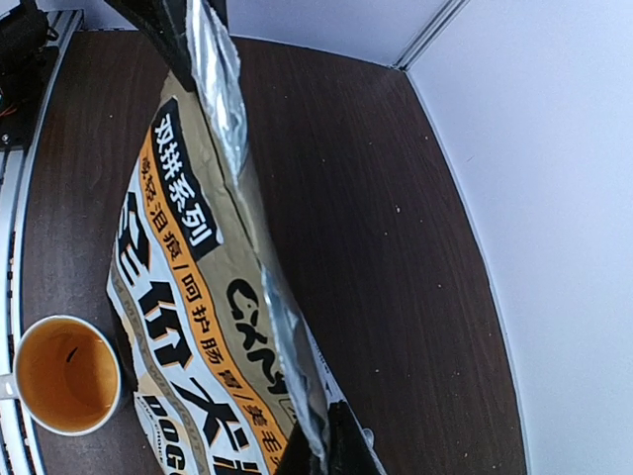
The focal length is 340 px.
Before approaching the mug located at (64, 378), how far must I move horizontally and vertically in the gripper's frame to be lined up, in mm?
You'd move 254 mm to the left and 139 mm down.
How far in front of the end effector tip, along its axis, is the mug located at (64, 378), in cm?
I'd say 10.2 cm.
